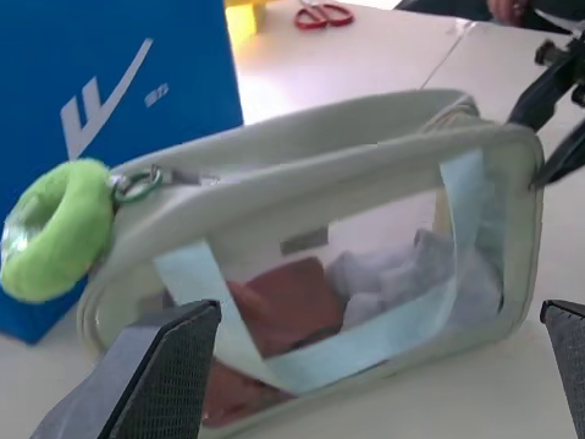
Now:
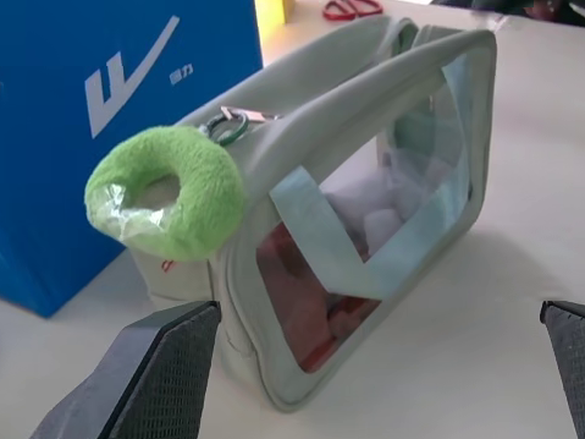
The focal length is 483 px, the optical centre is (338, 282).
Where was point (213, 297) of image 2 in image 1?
hidden
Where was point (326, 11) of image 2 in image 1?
[298, 20]
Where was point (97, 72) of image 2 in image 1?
[72, 99]
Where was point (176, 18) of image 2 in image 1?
[149, 41]
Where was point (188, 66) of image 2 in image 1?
[164, 86]
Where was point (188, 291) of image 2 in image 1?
hidden
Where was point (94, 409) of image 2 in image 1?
on the gripper
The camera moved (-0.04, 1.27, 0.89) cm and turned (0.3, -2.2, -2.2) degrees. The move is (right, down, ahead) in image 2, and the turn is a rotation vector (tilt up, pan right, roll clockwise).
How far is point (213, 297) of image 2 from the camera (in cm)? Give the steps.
In image 1: hidden, so can't triangulate
Depth: about 21.2 cm
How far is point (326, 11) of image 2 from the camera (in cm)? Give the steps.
In image 1: (298, 20)
Lens distortion: small
With the camera's turn undone = (298, 20) rotated by (-0.3, 2.2, 2.2) degrees = (327, 23)
Shift in y = 23 - 11 = 12 px
Pixels from centre = 23 - 282 = -259 px
Depth = (focal length * move down - pixels from centre * move ahead) / shift = (483 * 1.27 - (-259) * 0.89) / 12 = (613.41 - (-230.51)) / 12 = 843.92 / 12 = 70.3 cm
